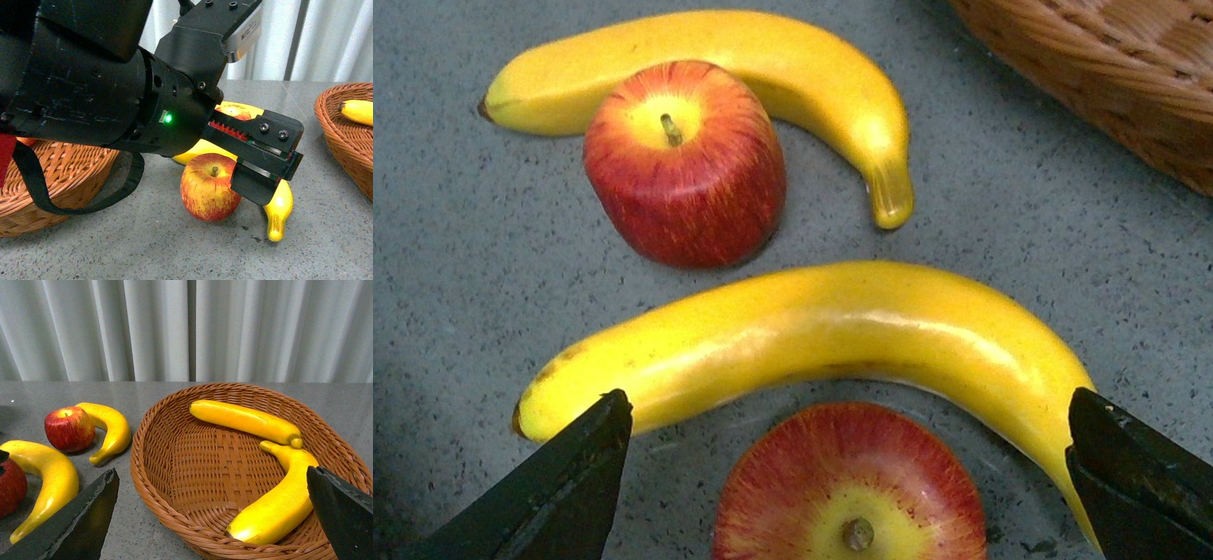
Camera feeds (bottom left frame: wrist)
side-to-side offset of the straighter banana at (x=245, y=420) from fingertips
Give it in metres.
right: 0.084 m
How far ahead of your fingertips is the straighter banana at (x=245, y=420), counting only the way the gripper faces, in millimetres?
248 mm
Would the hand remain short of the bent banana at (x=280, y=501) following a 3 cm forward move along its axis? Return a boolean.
true
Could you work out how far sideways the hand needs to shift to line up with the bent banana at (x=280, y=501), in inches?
right: 3.2 in
